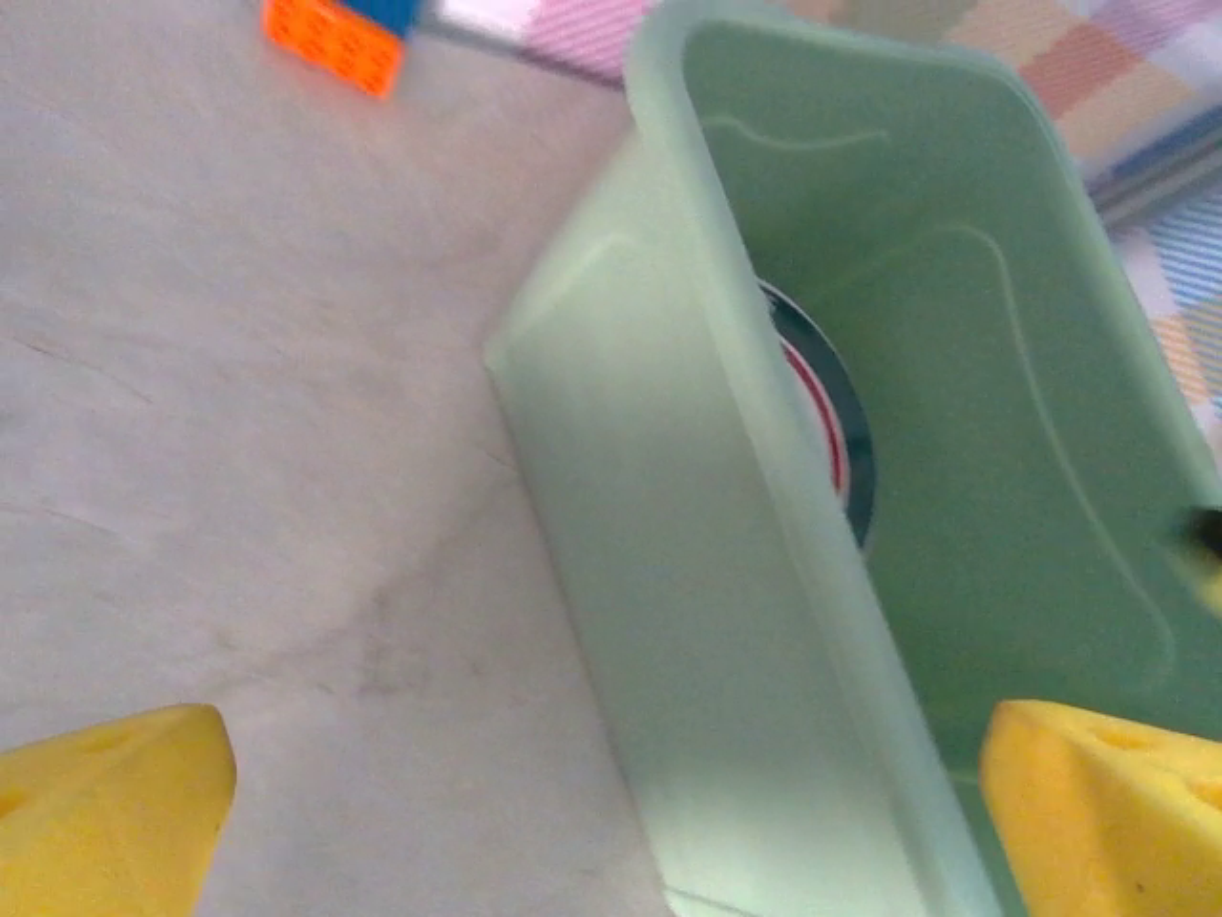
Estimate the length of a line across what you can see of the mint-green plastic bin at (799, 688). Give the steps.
Real span ~ 29.0 cm
Edge pixels: (553, 554), (1158, 352)
Span in pixels = sqrt((1158 - 553)**2 + (554 - 352)**2) = 638 px
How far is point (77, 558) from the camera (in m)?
0.268
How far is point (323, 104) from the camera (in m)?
0.376
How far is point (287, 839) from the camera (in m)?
0.275
